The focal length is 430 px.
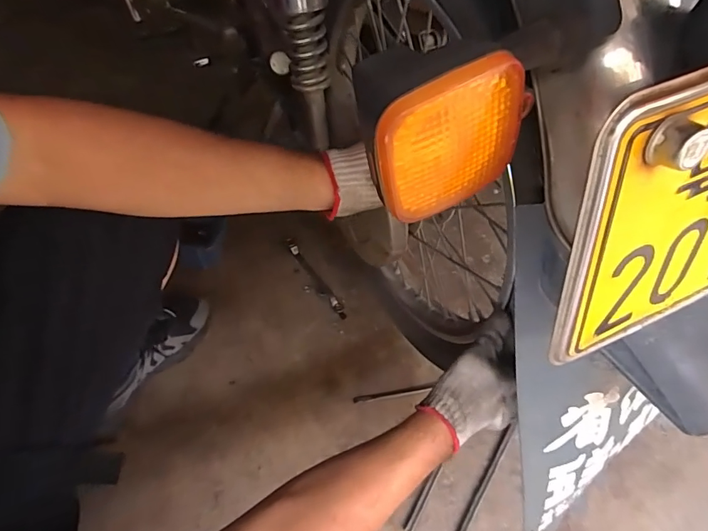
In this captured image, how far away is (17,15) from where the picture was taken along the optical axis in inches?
51.08

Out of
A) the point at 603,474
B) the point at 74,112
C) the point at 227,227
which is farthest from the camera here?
the point at 227,227

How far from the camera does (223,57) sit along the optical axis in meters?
0.876

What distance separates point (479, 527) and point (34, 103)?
2.423 feet

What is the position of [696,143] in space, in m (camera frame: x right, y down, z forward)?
(0.131, -0.047, 0.165)

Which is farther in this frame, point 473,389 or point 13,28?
point 13,28

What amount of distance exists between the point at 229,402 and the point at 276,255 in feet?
0.979

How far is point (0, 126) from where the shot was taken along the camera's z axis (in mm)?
285

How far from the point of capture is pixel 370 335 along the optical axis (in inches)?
32.01

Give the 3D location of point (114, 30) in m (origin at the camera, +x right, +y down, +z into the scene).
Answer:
(-0.752, -0.740, 1.358)

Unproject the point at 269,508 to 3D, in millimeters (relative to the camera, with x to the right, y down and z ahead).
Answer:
(-70, 199, 354)

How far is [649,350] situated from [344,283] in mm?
628

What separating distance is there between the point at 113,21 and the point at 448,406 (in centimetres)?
155.4

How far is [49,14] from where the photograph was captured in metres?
1.321

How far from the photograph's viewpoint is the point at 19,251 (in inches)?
17.04

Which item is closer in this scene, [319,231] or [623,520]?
[623,520]

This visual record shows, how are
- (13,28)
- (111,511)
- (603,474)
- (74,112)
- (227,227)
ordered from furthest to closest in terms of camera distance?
1. (13,28)
2. (227,227)
3. (603,474)
4. (111,511)
5. (74,112)

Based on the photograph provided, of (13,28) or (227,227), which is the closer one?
(227,227)

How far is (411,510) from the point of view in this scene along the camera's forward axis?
0.653 metres

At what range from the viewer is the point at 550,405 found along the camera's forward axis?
332 mm

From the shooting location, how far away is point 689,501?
2.252 ft

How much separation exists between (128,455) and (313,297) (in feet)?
1.319

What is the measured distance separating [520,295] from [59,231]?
0.448 m
